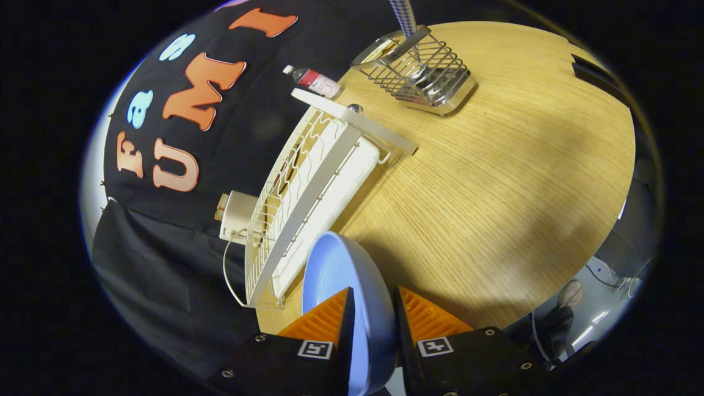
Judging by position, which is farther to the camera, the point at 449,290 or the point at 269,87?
the point at 269,87

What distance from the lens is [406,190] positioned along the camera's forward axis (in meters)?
0.169

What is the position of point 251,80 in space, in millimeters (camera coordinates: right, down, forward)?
(-371, -489, 527)

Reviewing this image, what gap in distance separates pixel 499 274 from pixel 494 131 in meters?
0.117

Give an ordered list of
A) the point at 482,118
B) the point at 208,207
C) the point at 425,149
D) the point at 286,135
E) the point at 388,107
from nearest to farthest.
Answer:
1. the point at 482,118
2. the point at 425,149
3. the point at 388,107
4. the point at 286,135
5. the point at 208,207

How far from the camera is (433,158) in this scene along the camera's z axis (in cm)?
15.7

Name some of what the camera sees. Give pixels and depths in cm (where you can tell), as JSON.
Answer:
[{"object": "pale blue plate", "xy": [342, 282]}, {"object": "white dish rack", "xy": [315, 189]}, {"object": "small bottle", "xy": [315, 82], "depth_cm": 40.0}, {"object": "round wooden table", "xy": [510, 183], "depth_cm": 9.6}, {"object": "metal wire basket", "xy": [421, 72]}, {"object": "spoon", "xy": [402, 11]}]

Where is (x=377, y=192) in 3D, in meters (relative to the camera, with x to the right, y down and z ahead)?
(0.025, -0.006, 0.197)

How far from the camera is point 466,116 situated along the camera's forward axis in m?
0.140

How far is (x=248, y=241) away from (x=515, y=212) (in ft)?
1.471

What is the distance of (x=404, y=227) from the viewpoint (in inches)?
6.08

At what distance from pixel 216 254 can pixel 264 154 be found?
0.633 meters

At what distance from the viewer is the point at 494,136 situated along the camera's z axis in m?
0.115

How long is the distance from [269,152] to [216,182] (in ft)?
1.026

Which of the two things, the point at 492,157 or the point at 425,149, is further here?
the point at 425,149

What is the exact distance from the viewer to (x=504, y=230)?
0.090 meters

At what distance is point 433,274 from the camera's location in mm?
117

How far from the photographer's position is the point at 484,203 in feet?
0.354
